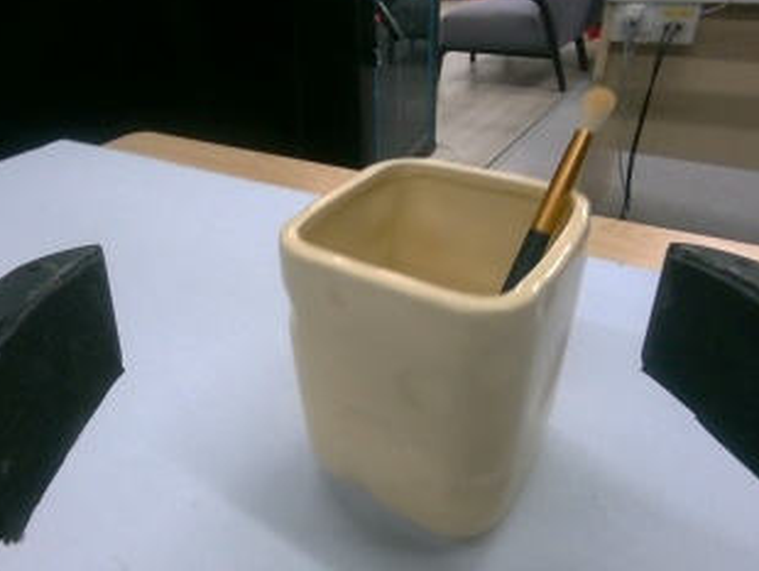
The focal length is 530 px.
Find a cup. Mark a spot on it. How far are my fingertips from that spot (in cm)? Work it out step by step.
Where the fingertips would meet: pixel (384, 307), depth ≈ 11.2 cm
Cup: pixel (424, 376), depth ≈ 15.0 cm
Ahead = object depth - fingertip depth = 15.0 - 11.2 = 3.8 cm
Right of the fingertips ≈ 1.5 cm
Down from the fingertips ≈ 2.2 cm
Total distance = √(ahead² + right² + down²) = √(3.8² + 1.5² + 2.2²) = 4.6 cm
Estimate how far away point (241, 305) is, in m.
0.33
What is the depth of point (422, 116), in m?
2.08
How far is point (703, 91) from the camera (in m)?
1.22
